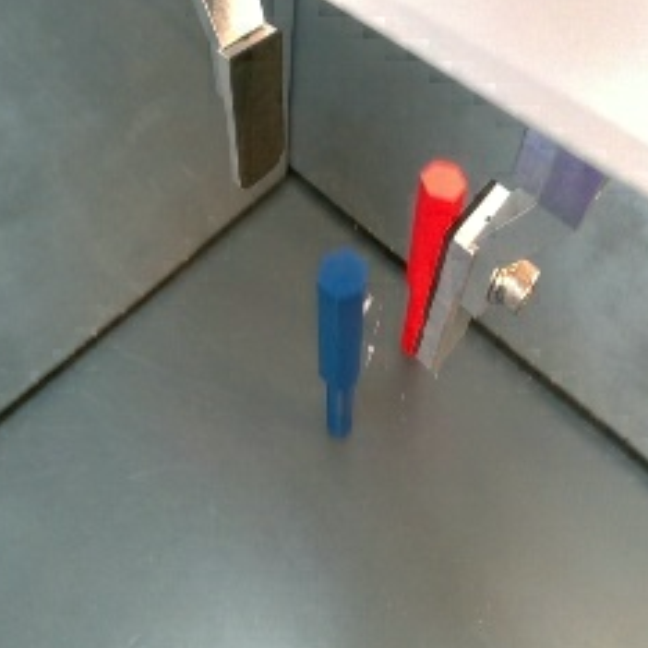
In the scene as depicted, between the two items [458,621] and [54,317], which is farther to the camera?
[54,317]

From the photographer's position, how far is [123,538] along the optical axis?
23.0 cm

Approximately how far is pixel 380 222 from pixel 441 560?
18.3 cm

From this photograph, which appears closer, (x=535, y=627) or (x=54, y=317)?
(x=535, y=627)

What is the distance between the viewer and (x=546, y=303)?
0.886ft

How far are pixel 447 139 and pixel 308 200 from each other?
0.120 metres

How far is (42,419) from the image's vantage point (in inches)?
10.46

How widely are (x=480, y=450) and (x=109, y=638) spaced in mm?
211

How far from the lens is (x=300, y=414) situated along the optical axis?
0.874 ft

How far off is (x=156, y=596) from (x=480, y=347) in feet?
0.729

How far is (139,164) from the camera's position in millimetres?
303

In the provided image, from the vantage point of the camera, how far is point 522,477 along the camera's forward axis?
0.246 m

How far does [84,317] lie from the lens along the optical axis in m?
0.286

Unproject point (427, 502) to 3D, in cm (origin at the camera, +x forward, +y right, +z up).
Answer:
(23.9, 5.7, -7.4)

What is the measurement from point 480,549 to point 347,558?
70 millimetres

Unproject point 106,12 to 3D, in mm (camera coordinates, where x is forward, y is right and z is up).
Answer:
(289, -148, 159)

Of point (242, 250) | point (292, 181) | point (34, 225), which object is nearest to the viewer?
point (34, 225)

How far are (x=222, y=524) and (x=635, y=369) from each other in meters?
0.238

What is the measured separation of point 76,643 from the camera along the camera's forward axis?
0.206 meters

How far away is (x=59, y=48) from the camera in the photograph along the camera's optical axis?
0.276 meters

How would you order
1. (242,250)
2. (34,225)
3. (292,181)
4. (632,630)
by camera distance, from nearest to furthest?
(632,630)
(34,225)
(242,250)
(292,181)

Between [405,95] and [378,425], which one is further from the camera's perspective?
[405,95]

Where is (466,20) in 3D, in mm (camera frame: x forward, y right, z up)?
(73, 24, 38)
